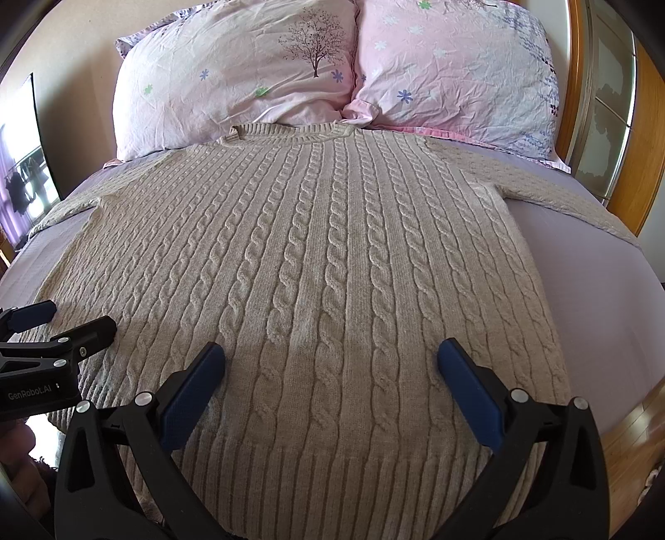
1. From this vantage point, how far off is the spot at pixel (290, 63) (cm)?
31.9 cm
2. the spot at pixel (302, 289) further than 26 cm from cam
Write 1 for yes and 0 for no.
0
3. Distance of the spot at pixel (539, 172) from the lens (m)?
0.320 m
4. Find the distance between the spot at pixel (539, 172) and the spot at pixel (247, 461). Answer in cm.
53.4 cm
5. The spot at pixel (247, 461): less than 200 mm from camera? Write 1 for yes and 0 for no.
1
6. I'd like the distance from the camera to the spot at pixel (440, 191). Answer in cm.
22.0 cm
